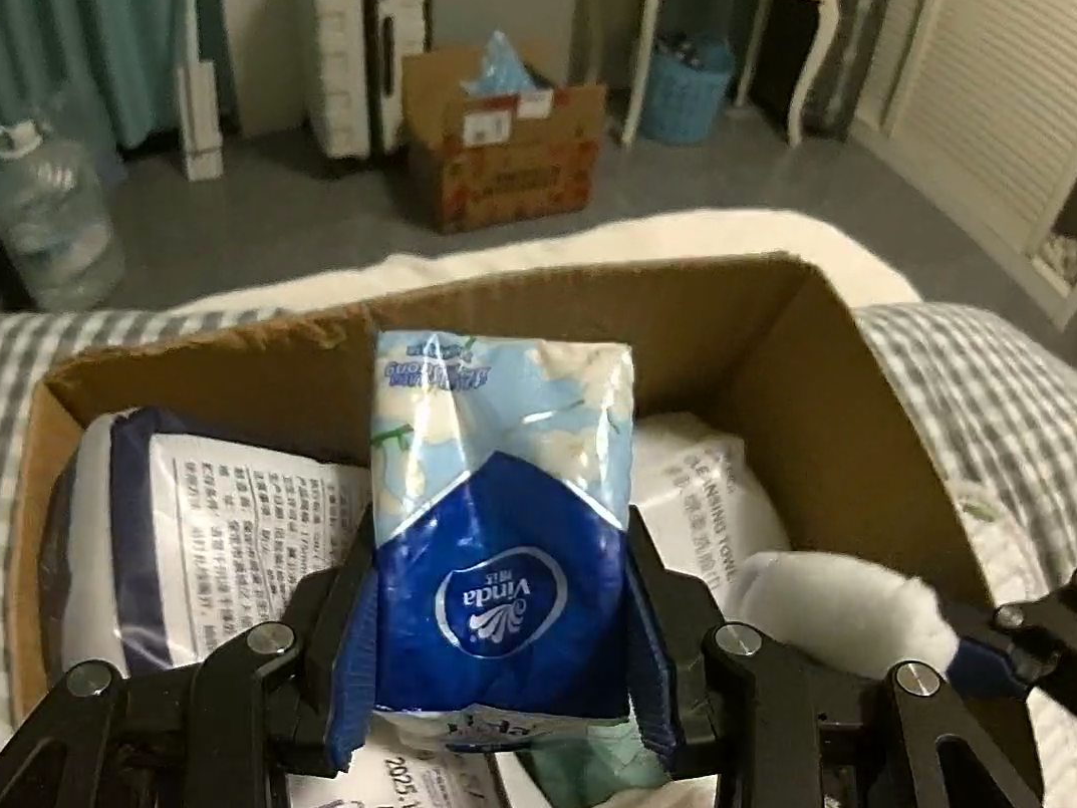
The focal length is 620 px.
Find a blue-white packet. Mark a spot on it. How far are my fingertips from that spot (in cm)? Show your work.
Where the fingertips would meet: pixel (494, 529), depth ≈ 13.1 cm
Blue-white packet: pixel (499, 442), depth ≈ 11.0 cm
Ahead = object depth − fingertip depth = 11.0 − 13.1 = -2.1 cm
Right of the fingertips ≈ 0.1 cm
Down from the fingertips ≈ -2.2 cm
Total distance = √(ahead² + right² + down²) = √((-2.1)² + 0.1² + (-2.2)²) = 3.0 cm
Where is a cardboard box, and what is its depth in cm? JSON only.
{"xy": [488, 161], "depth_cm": 132.0}
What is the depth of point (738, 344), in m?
0.20
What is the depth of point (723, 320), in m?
0.19
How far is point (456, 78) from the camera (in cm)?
137.3
